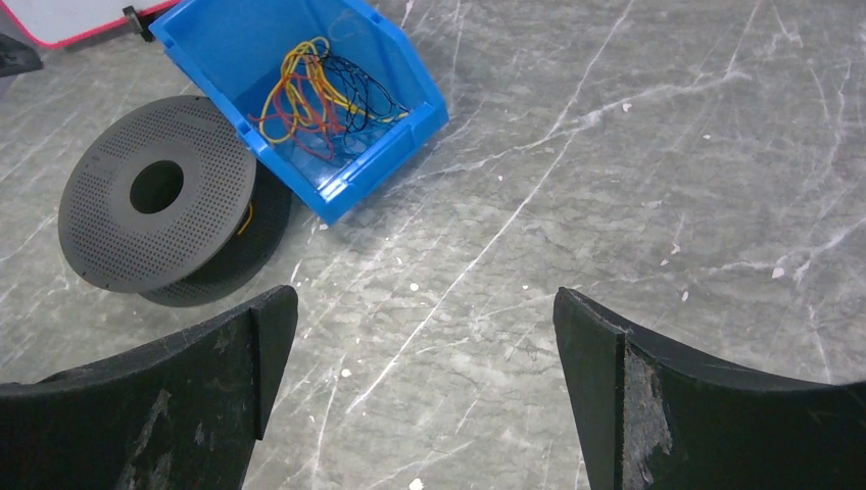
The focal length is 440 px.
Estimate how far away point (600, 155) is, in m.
0.415
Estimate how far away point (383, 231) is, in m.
0.424
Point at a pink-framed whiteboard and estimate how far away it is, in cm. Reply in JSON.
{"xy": [58, 22], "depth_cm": 54.9}
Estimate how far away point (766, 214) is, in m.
0.372
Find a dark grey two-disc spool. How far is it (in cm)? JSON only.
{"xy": [163, 181], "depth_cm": 43.0}
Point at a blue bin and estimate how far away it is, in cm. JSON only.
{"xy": [230, 38], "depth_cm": 45.7}
